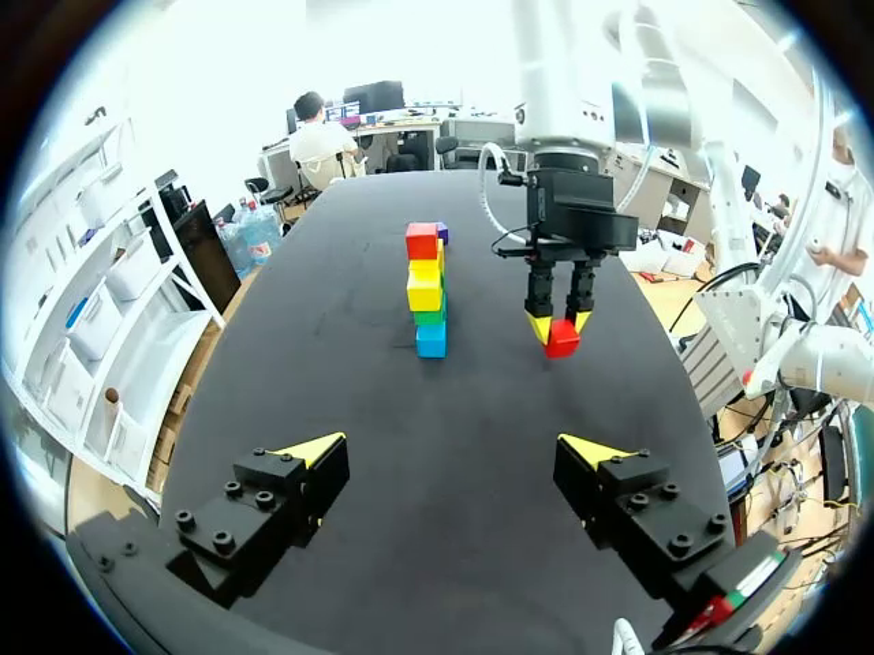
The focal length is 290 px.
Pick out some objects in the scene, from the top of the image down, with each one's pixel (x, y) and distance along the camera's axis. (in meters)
- black computer monitor: [384, 96]; 2.033 m
- office chair: [257, 186]; 1.673 m
- plastic water bottle: [261, 234]; 1.686 m
- white plastic bin: [680, 264]; 1.670 m
- yellow cube: [424, 287]; 0.273 m
- green cube: [424, 318]; 0.301 m
- blue cube: [430, 340]; 0.309 m

